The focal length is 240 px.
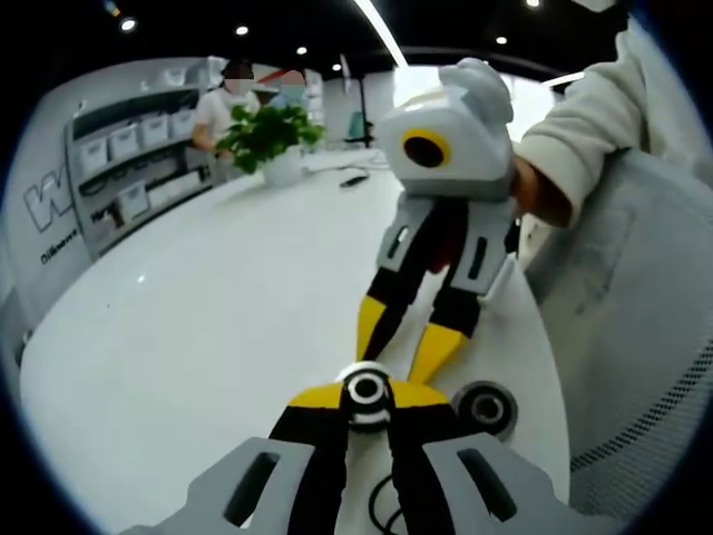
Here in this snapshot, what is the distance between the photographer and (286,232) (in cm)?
36.9

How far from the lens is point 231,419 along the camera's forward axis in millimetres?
120

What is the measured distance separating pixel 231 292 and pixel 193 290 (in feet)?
0.231

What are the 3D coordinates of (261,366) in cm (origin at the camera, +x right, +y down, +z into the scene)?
(-7.8, 7.0, 16.0)

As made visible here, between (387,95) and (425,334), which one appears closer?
(425,334)

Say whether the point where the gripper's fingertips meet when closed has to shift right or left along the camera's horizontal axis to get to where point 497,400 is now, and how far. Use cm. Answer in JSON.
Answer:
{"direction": "right", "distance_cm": 7.3}

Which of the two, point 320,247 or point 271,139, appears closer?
point 320,247

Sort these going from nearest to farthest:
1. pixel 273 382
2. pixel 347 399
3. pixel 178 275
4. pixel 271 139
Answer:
pixel 347 399 < pixel 273 382 < pixel 178 275 < pixel 271 139

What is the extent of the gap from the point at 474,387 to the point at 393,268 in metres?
0.095

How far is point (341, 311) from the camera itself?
8.16 inches

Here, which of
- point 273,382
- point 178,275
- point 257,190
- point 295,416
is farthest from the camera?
point 257,190

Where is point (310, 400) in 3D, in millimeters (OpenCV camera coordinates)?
(-23, 55, 90)

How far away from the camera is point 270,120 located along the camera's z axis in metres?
0.558

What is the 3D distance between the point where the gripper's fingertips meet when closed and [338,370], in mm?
47

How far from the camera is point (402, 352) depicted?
0.166 meters

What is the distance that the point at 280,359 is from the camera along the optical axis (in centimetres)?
16.6

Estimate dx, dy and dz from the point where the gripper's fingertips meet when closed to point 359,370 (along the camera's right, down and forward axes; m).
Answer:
(-0.006, 0.000, 0.020)

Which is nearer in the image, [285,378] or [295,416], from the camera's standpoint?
[295,416]

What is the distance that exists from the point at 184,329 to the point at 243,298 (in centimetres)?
7.8

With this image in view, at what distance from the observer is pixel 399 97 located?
380.9 cm

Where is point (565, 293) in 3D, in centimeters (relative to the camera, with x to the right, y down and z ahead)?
(21.2, 2.0, 18.0)

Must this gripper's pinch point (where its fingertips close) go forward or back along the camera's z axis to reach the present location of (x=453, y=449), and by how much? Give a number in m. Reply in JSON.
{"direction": "back", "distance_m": 0.065}

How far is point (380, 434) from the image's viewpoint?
11.5 centimetres

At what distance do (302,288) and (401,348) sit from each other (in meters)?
0.123

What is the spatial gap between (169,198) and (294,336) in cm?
247.6

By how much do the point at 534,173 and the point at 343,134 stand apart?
503.5cm

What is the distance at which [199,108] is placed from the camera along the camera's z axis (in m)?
0.966
